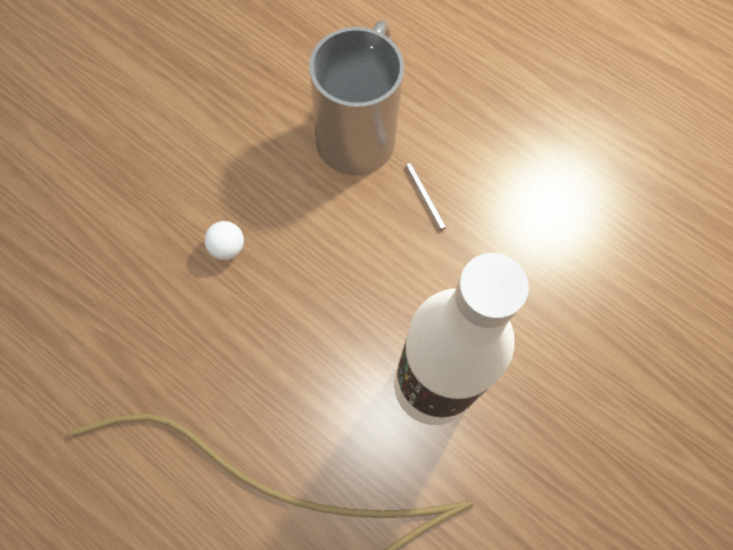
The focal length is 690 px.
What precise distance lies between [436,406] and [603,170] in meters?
0.279

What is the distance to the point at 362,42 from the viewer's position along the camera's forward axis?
0.518 meters

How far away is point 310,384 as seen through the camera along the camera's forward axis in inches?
20.34

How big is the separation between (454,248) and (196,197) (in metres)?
0.216

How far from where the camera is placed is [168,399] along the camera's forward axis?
51.0 cm

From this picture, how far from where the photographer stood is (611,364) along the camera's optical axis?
20.77 inches

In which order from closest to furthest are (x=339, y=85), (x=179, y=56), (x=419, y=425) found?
1. (x=419, y=425)
2. (x=339, y=85)
3. (x=179, y=56)

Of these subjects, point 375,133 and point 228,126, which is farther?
point 228,126

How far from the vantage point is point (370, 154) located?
1.801ft

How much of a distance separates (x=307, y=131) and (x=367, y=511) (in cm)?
31.4

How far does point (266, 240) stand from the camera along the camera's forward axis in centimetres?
55.6

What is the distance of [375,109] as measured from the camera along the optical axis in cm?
49.1

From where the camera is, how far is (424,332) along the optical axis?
14.59 inches

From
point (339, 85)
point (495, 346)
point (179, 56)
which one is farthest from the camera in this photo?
point (179, 56)

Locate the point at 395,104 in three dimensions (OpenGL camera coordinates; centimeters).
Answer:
(2.2, 12.6, -51.0)

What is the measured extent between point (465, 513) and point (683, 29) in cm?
48.1

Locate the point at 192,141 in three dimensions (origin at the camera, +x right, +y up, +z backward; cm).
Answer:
(-14.8, 11.4, -58.5)

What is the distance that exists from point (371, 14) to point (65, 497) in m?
0.478

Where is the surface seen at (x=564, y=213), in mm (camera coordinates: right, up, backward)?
(164, 51, -571)

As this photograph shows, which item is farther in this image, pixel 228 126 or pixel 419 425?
pixel 228 126

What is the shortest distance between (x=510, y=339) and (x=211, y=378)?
246 mm

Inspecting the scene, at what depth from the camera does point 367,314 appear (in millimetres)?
537
